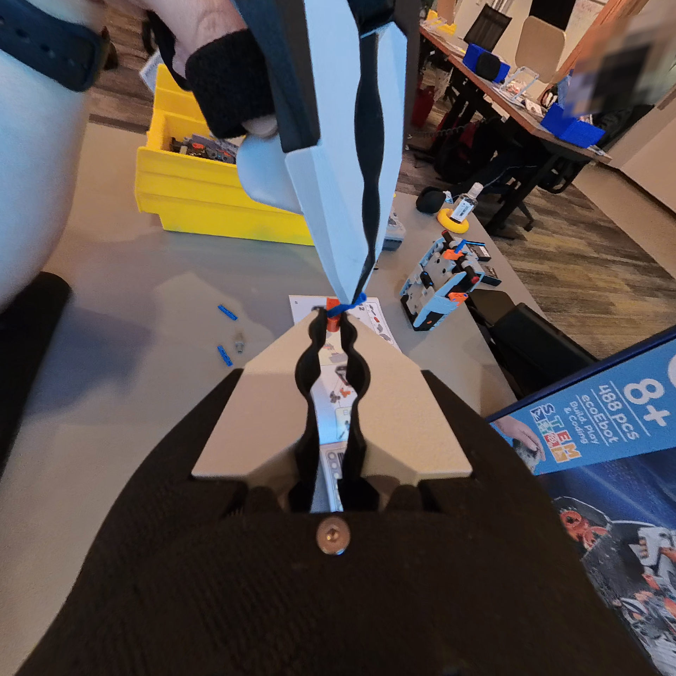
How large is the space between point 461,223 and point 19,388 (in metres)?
0.669

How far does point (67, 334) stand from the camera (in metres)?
0.249

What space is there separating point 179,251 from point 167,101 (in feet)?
0.768

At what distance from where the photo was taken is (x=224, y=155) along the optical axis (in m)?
0.423

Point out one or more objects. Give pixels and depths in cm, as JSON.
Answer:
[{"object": "blue pin", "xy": [347, 306], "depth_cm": 13.5}, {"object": "part-built grey model", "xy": [439, 281], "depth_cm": 32.9}, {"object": "grey table", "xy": [146, 263], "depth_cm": 31.4}]

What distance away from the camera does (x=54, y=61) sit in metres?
0.128

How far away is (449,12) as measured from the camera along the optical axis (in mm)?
2376

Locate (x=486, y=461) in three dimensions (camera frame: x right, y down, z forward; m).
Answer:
(0.035, 0.029, 0.066)

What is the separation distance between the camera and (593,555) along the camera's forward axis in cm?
22.4

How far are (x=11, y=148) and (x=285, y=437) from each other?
0.677 feet

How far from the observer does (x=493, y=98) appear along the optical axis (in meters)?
1.790

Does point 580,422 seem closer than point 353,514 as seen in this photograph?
No

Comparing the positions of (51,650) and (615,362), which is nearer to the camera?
(51,650)

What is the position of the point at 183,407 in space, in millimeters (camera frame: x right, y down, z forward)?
(-134, 60, 245)

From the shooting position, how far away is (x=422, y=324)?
37.8cm

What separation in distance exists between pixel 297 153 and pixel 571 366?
0.455 metres

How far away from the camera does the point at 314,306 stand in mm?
354

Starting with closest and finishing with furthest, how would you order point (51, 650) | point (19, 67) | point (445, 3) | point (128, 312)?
point (51, 650)
point (19, 67)
point (128, 312)
point (445, 3)
